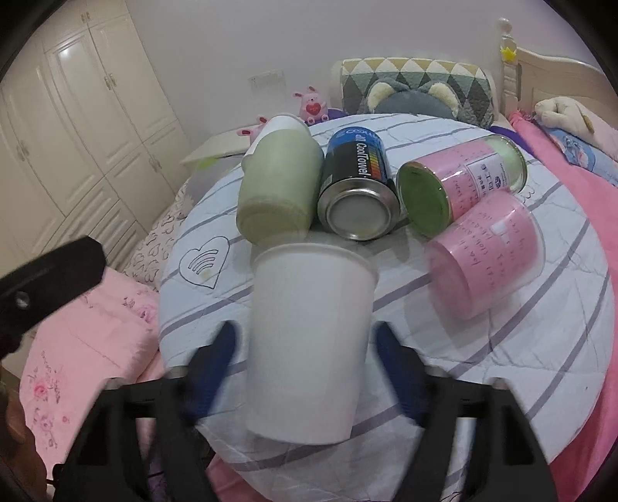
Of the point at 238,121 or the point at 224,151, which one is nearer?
the point at 224,151

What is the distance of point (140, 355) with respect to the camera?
1.399ft

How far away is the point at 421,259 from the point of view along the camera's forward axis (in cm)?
16.5

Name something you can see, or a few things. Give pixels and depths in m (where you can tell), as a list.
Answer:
- round striped table (522,348)
- white paper cup (309,340): 0.095 m

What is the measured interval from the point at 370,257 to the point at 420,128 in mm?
279

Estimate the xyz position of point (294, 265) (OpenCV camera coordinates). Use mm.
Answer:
(-5, 0, 106)

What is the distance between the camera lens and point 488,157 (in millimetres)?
132

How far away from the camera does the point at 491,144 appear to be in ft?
0.455

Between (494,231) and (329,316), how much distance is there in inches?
3.94

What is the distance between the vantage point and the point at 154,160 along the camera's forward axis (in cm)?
141.8

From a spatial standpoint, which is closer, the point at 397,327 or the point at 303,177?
the point at 397,327

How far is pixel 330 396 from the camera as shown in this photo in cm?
8.7

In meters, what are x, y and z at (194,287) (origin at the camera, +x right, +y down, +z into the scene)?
(-0.102, 0.021, 0.204)

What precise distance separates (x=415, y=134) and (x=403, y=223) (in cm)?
20.3

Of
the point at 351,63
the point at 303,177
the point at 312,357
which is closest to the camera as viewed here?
the point at 312,357

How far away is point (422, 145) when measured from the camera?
0.270 meters

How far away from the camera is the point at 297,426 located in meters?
0.080

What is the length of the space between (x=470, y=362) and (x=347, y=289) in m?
0.094
